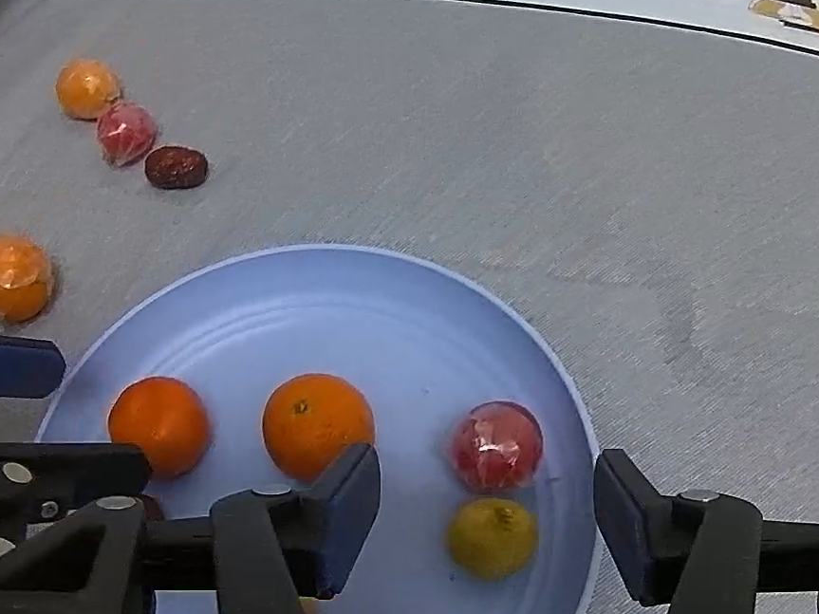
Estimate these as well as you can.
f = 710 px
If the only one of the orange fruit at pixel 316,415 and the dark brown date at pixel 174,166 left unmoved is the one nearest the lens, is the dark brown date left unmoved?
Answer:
no
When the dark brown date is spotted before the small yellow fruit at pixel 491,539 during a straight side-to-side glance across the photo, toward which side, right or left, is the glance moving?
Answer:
right
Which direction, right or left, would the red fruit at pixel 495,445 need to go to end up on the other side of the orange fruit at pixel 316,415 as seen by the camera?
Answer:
left
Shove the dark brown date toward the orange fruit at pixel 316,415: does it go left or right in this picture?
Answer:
right
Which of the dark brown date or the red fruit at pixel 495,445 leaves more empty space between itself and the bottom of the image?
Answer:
the dark brown date
